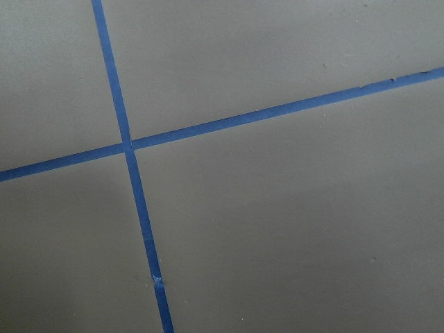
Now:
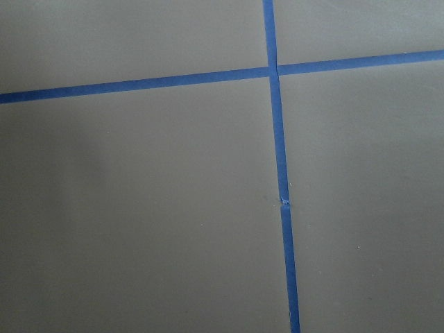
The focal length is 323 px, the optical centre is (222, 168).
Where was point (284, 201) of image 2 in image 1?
[157, 279]
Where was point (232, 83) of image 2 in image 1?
[88, 164]
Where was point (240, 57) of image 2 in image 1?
[93, 137]
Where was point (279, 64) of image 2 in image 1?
[132, 139]
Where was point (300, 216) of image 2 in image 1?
[175, 292]
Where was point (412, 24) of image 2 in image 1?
[260, 81]
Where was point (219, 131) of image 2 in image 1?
[81, 214]
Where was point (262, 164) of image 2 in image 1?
[129, 243]
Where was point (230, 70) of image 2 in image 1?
[85, 151]
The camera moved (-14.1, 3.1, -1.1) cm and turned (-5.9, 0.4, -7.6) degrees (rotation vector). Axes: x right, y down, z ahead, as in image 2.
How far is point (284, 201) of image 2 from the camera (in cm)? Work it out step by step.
Same point in image 1: (157, 279)
Lens distortion: small
With the camera's turn undone = (157, 279) rotated by (5.9, -0.4, 7.6) degrees = (145, 234)
Parallax in x = 145 − 284 = -139 px
Pixels from centre = 145 − 222 = -77 px
Depth = (focal length × move right − pixels from centre × move ahead) ÷ parallax = (323 × (-14.1) − (-77) × (-1.1)) ÷ (-139) = (-4554.3 − 84.7) ÷ (-139) = -4639 ÷ (-139) = 33.4 cm
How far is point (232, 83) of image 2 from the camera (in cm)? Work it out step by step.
Same point in image 1: (88, 164)
Lens distortion: small
With the camera's turn undone = (88, 164) rotated by (5.9, -0.4, 7.6) degrees = (88, 112)
Parallax in x = 88 − 232 = -144 px
Pixels from centre = 88 − 222 = -134 px
Depth = (focal length × move right − pixels from centre × move ahead) ÷ parallax = (323 × (-14.1) − (-134) × (-1.1)) ÷ (-144) = (-4554.3 − 147.4) ÷ (-144) = -4701.7 ÷ (-144) = 32.7 cm
